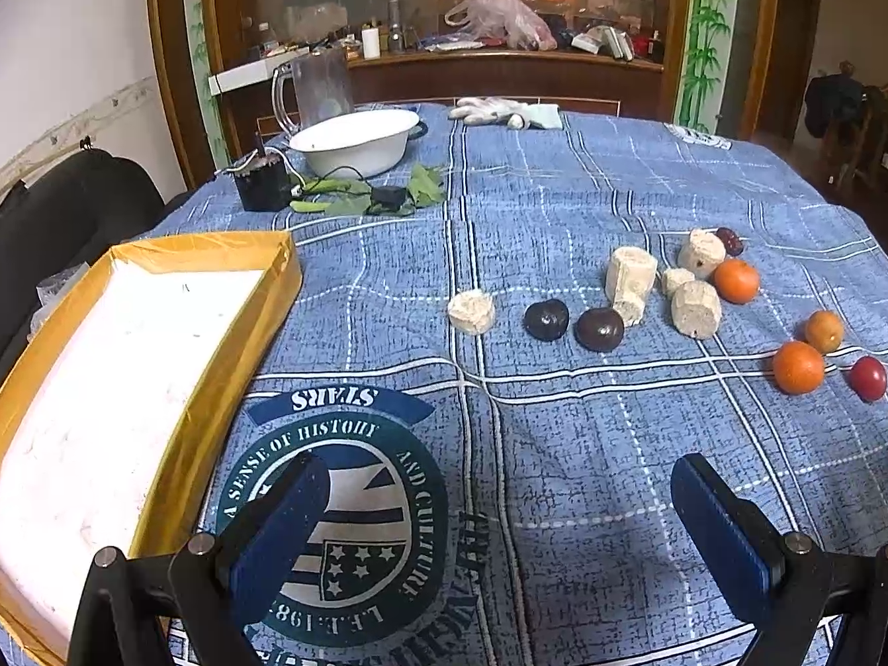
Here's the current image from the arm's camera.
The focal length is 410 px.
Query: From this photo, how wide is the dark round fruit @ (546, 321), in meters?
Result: 0.026 m
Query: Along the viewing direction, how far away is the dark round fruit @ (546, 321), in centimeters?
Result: 23.2 cm
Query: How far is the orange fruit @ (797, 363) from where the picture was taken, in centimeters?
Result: 19.5 cm
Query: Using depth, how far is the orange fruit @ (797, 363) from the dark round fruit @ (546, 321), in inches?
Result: 6.1 in
